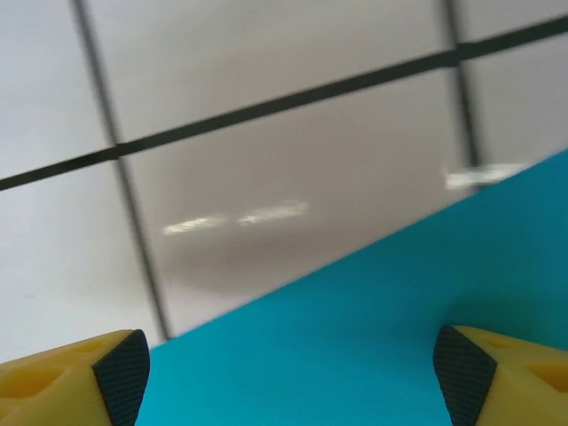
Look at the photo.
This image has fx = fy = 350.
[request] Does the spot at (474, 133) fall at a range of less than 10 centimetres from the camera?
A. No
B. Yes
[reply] B
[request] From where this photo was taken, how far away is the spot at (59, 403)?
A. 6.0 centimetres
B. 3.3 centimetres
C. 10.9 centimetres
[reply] A
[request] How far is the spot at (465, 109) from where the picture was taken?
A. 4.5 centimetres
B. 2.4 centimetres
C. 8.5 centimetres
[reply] C
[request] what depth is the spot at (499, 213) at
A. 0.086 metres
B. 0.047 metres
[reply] A
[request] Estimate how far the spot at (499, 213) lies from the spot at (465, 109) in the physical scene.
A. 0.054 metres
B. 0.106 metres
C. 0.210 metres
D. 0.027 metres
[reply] D
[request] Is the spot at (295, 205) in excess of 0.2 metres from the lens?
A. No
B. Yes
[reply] A
